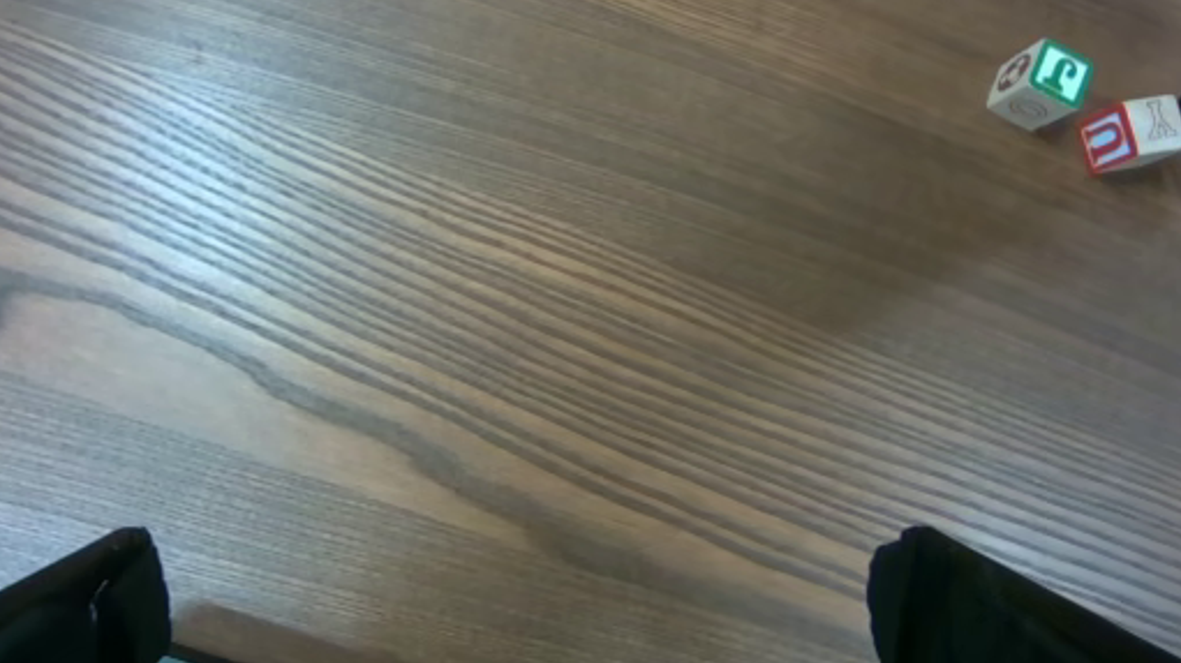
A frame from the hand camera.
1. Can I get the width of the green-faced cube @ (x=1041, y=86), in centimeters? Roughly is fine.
About 4 centimeters.
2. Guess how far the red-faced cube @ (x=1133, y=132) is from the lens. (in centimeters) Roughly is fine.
37 centimeters, roughly.
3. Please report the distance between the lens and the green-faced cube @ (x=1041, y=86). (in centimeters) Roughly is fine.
About 37 centimeters.
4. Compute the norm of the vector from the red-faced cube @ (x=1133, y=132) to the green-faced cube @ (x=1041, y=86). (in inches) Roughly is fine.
About 2 inches, straight-line.
